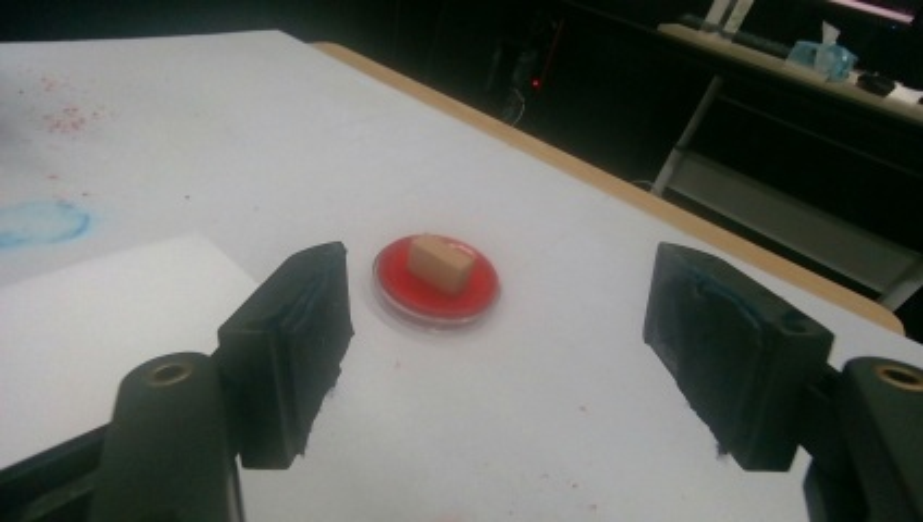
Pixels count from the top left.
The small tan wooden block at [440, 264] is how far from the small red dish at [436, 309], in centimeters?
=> It comes to 2.6 cm.
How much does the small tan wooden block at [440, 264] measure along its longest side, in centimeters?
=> Maybe 3.8 cm.
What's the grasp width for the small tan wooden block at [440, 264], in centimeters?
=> Probably around 2.4 cm.
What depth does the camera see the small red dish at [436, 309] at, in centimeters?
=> Somewhere near 26.6 cm.
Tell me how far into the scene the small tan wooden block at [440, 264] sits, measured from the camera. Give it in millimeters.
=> It's about 268 mm away.
